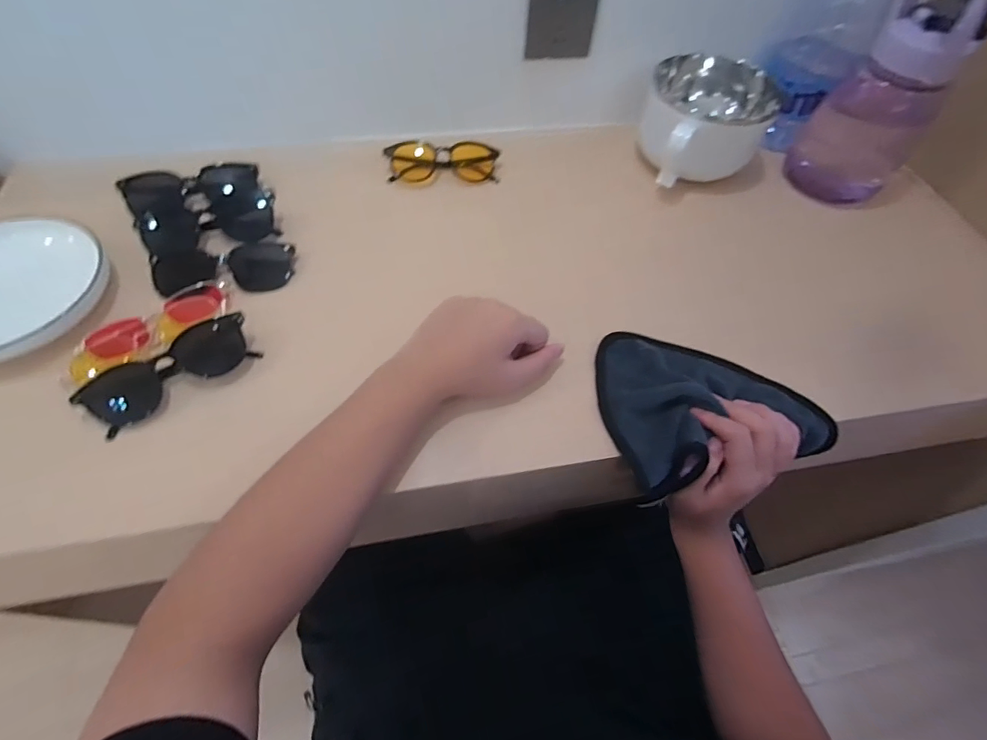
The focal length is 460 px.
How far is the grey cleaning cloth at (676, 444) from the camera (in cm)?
43.0
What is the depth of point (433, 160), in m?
0.559
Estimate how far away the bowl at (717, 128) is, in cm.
57.2
